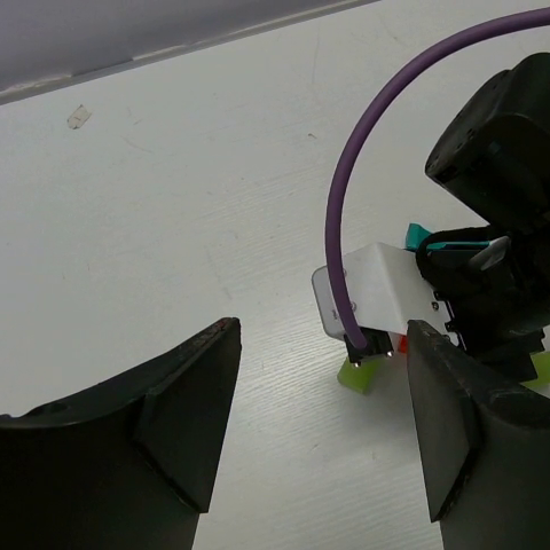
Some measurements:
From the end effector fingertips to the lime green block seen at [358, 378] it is 229 mm.
